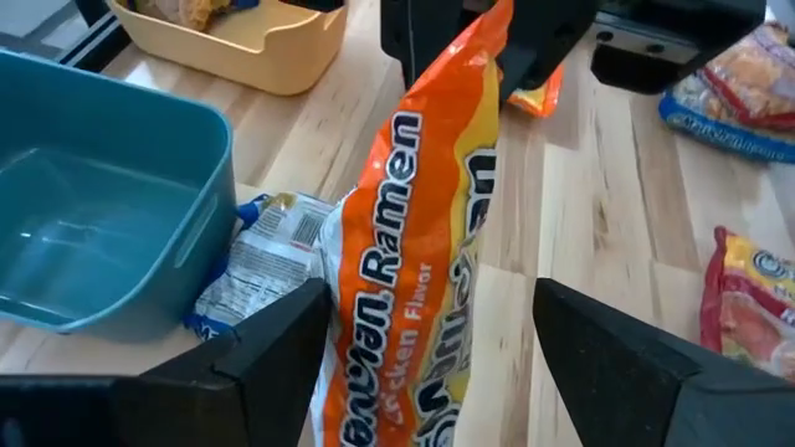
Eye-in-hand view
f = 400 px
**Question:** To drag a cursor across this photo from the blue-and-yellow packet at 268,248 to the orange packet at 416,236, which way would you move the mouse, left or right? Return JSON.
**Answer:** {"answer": "right"}

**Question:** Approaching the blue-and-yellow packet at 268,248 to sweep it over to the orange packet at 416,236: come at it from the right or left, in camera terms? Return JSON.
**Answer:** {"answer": "left"}

